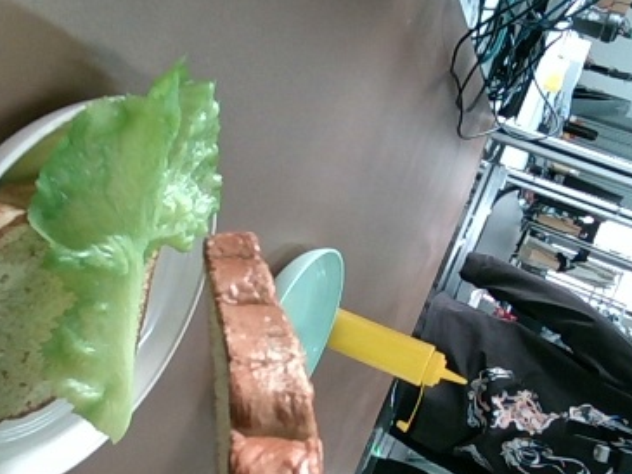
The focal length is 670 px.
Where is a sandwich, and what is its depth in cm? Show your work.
Position in the image: (33, 313)
Opposite edges: (3, 420), (138, 96)
Apparent size = √((138 − 3)² + (420 − 96)²) = 351 px
Physical size ≈ 15.3 cm
Distance from the camera = focal length × physical size ÷ apparent size = 670 × 15.3 ÷ 351 = 29.2 cm
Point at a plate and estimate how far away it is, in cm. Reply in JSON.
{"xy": [2, 461], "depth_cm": 31.9}
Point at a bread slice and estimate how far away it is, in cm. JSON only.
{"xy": [269, 441], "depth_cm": 12.6}
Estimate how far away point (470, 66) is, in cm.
99.6
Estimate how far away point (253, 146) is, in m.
0.46
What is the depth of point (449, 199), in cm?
130.9
